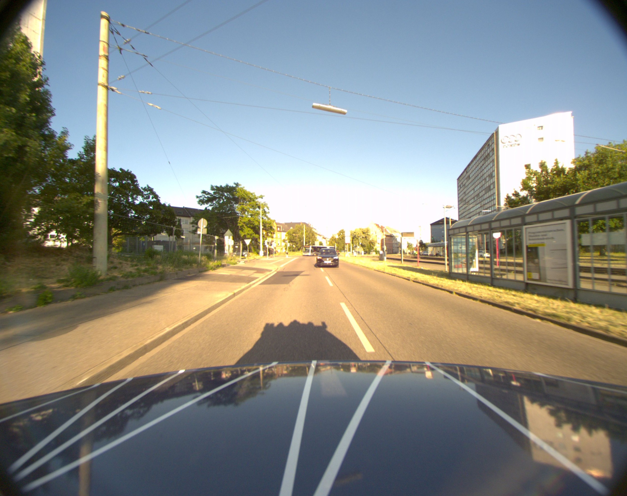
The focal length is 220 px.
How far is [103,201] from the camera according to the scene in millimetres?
7692

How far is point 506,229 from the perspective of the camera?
26.1 feet

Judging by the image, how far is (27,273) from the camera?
6582 millimetres

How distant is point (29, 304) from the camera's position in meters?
5.01

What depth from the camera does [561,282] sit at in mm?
6189

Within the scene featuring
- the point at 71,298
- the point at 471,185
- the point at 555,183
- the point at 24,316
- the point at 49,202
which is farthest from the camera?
the point at 471,185

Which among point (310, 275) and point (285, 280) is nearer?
point (285, 280)

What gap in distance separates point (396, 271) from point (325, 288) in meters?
7.82

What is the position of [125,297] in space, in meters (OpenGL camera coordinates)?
(-5.99, -1.47, -6.96)

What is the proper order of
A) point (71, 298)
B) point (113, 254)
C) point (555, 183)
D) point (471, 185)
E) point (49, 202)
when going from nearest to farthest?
point (71, 298) < point (49, 202) < point (113, 254) < point (555, 183) < point (471, 185)

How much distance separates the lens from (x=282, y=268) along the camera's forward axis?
19360 millimetres

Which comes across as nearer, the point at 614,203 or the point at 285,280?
the point at 614,203

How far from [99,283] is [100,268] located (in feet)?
2.79

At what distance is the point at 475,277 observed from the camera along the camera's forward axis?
954 centimetres

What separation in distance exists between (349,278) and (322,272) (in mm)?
3629

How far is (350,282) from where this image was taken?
1027 centimetres

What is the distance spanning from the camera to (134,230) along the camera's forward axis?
2924cm

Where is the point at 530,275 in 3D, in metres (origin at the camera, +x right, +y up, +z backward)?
(6.84, -0.80, -6.97)

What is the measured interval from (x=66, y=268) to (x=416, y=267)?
2022cm

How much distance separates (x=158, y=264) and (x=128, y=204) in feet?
80.6

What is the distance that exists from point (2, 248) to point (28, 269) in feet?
3.02

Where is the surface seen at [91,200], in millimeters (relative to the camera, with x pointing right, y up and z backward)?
(-8478, 1905, -8368)
